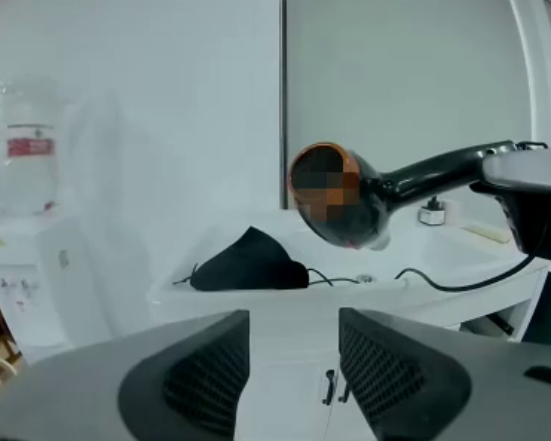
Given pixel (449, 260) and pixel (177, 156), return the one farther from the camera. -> Pixel (177, 156)
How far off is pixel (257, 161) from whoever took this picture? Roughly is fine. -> Around 784 millimetres
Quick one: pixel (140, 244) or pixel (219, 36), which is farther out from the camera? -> Pixel (140, 244)
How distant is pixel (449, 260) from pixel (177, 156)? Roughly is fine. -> Around 1022 millimetres
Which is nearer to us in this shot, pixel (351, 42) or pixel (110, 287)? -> Pixel (351, 42)
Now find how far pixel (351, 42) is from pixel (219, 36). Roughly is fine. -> Around 587 millimetres
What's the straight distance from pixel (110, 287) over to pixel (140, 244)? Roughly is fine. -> Around 312 millimetres
